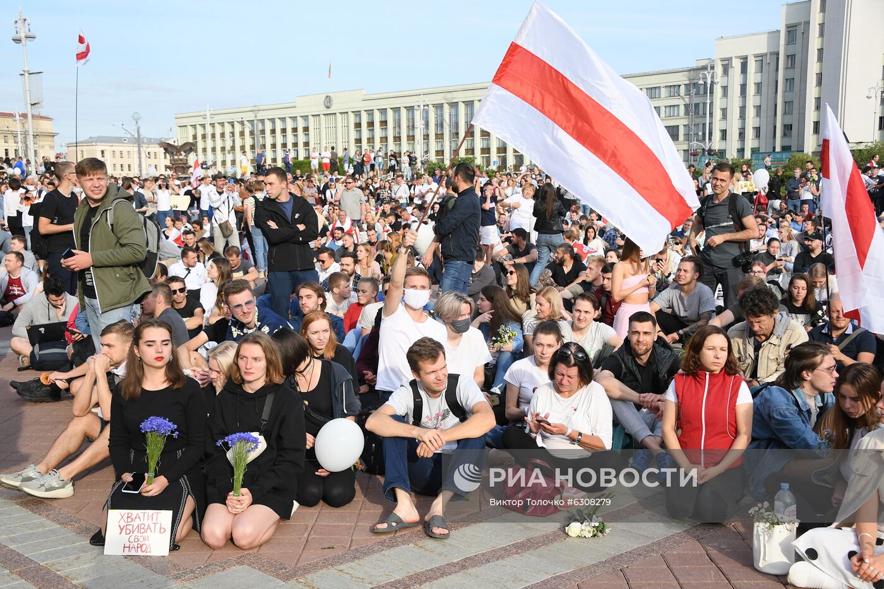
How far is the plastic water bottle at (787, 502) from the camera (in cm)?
469.5
